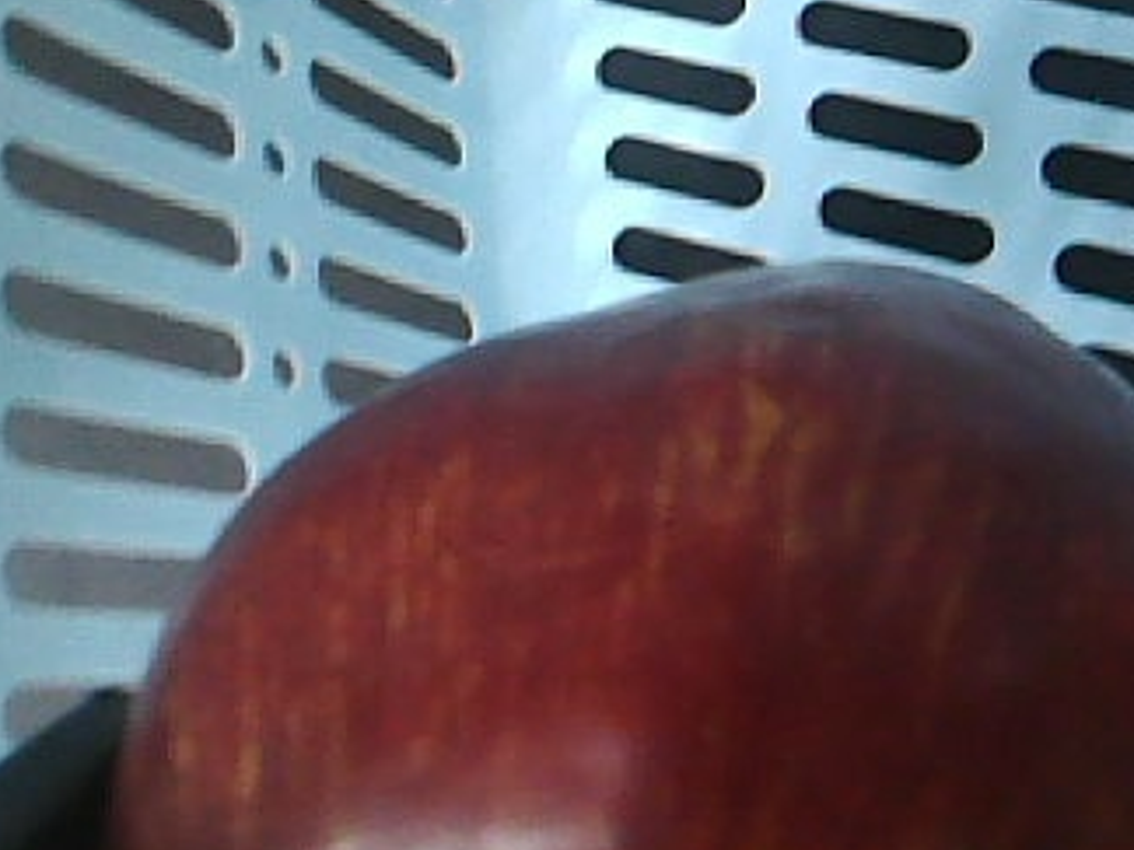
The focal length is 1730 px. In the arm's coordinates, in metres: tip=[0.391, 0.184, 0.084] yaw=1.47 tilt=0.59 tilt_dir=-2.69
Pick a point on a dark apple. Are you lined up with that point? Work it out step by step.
Dark apple: pixel (740, 802)
Going straight down, the gripper lands at: (767, 836)
Error right in the picture ≈ 0.011 m
Error up in the picture ≈ 0.006 m
Picture right, in the arm's axes = (cos(yaw), sin(yaw)) = (cos(1.47), sin(1.47)) = (0.101, 0.995)
Picture up, in the arm's axes = (-sin(yaw), cos(yaw)) = (-0.995, 0.101)
Move = error right × picture right + error up × picture up = 0.011 × (0.101, 0.995) + 0.006 × (-0.995, 0.101) = (-0.005, 0.012) m
Target = tip + move = (0.391, 0.184) + (-0.005, 0.012) = (0.386, 0.196) m
Distance to move = √((-0.005)² + 0.012²) = 0.013 m
Lined up (within 0.02 m)? 0.013 < 0.02, so yes
